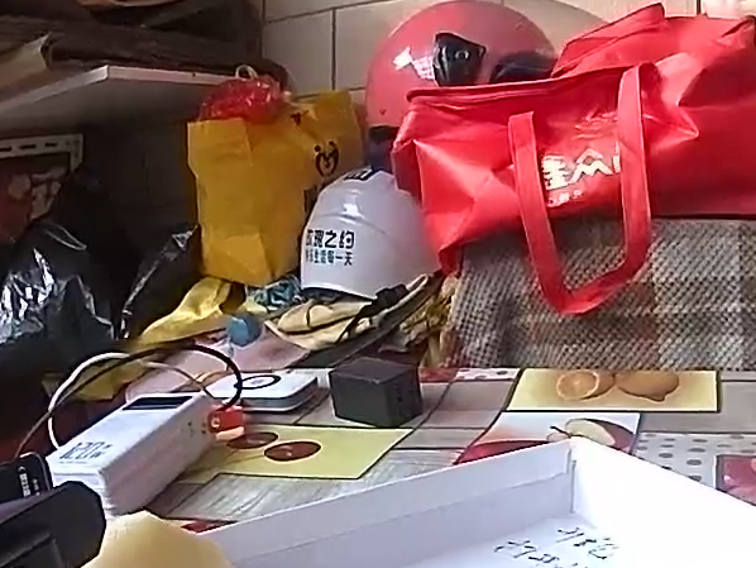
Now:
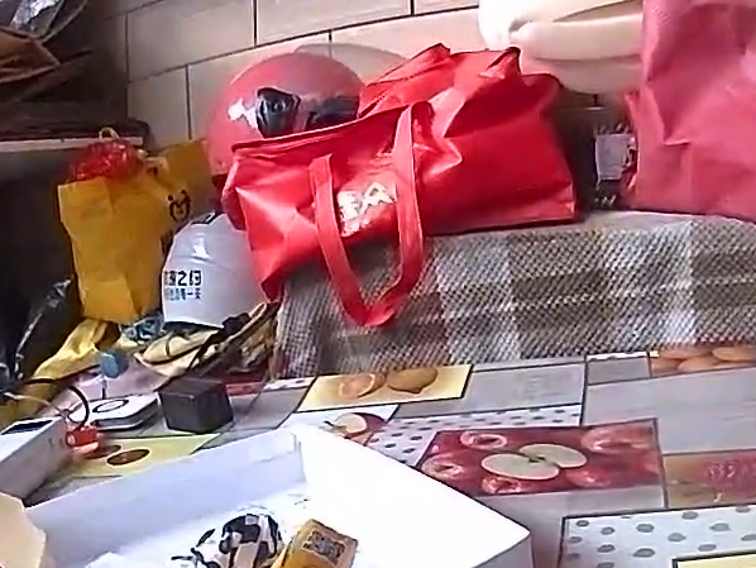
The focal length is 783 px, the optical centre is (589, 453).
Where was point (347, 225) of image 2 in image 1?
[553, 195]
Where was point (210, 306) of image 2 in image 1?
[362, 274]
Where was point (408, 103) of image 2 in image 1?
[631, 64]
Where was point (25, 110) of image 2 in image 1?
[151, 38]
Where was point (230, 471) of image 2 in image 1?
[482, 497]
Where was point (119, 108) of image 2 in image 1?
[253, 49]
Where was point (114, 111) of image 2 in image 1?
[248, 52]
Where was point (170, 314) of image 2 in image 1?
[310, 279]
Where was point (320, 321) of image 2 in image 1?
[503, 303]
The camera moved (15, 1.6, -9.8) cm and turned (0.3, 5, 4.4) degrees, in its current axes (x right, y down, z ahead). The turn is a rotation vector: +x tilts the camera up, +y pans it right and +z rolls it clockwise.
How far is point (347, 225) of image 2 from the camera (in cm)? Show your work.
Same point in image 1: (553, 195)
Lens distortion: too large to triangulate
Depth by eye ≈ 79.2 cm
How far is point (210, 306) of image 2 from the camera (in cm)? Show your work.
Same point in image 1: (362, 274)
Lens distortion: too large to triangulate
Depth by eye ≈ 94.5 cm
